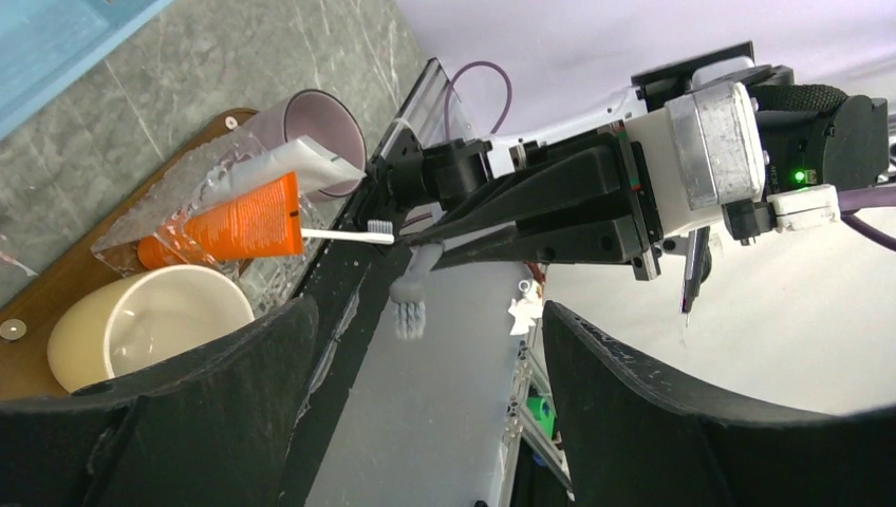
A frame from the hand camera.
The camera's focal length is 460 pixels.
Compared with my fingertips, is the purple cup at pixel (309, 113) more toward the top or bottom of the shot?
top
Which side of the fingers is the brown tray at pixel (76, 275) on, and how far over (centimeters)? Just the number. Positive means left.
+22.8
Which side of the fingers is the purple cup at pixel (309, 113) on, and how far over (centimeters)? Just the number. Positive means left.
+11.4
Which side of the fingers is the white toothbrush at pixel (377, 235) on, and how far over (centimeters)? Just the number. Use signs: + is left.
+5.0
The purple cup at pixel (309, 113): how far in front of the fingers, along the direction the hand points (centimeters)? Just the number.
25.8
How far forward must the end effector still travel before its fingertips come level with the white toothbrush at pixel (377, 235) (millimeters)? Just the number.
160
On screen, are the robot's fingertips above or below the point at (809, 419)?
above
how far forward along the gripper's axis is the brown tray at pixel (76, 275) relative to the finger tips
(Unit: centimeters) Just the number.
8.7
